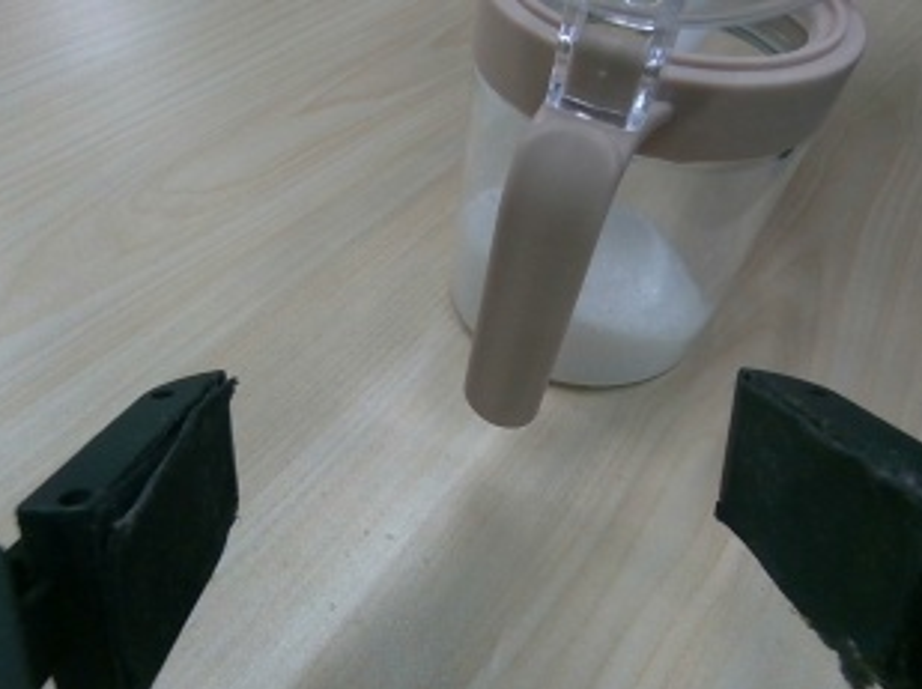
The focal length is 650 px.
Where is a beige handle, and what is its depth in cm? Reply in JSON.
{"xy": [568, 168], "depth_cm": 10.6}
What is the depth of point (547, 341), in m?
0.128
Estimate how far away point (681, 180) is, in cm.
13.1
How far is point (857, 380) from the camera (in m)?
0.194
